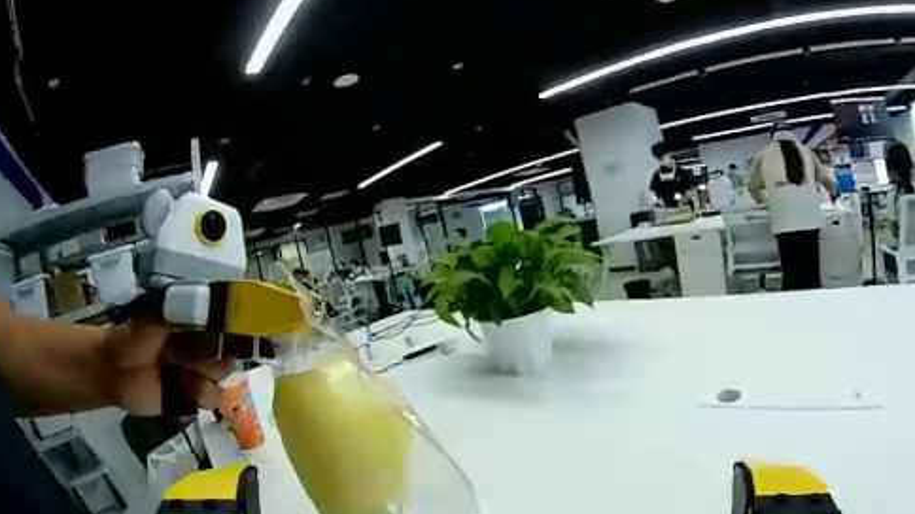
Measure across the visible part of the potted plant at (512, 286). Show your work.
True size ~ 30.0 cm
Edges: (480, 324), (570, 220)
Size in the image = sqrt((570 - 480)**2 + (324 - 220)**2) = 138 px
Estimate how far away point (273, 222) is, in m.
5.571
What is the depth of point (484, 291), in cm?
79.7
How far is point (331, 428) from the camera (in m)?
0.151
